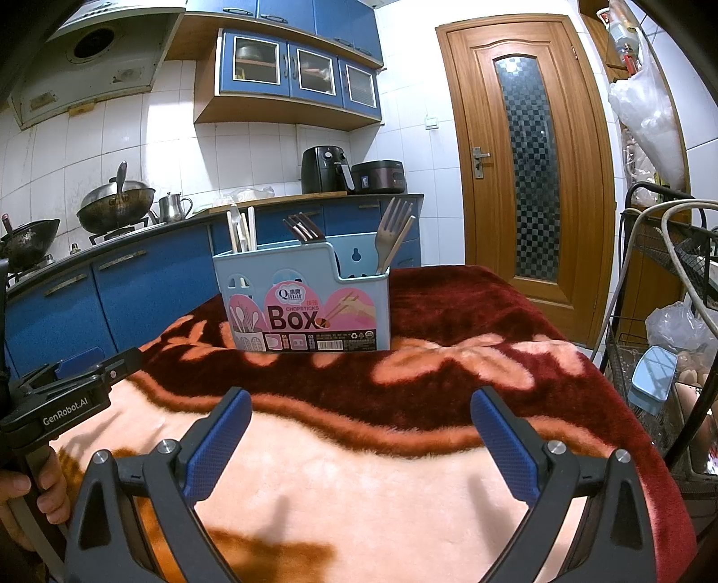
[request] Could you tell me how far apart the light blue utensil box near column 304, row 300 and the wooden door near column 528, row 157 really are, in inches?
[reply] about 56.3 in
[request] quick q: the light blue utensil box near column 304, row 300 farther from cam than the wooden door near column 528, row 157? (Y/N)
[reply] N
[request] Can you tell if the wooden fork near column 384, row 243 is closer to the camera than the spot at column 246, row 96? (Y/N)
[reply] Y
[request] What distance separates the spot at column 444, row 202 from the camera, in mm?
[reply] about 1448 mm
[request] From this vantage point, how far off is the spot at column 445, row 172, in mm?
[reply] about 1373 mm
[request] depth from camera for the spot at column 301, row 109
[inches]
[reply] about 43.8 in
